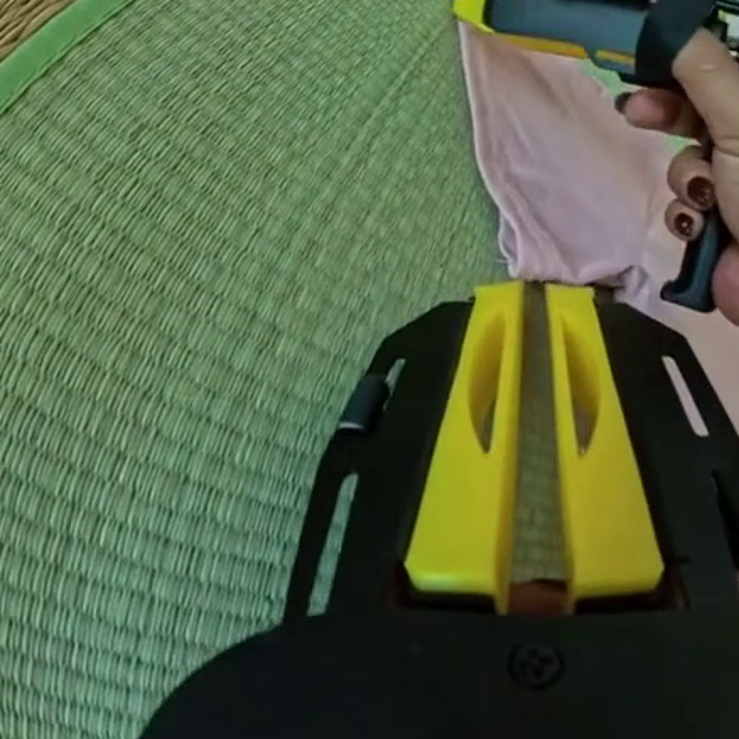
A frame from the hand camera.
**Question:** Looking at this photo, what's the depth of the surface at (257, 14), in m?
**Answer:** 0.155m

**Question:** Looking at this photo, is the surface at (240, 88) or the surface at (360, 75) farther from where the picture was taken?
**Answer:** The surface at (360, 75)

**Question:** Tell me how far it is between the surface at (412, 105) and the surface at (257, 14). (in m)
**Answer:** 0.077m

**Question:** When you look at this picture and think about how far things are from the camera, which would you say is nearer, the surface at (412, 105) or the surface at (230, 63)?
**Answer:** The surface at (230, 63)

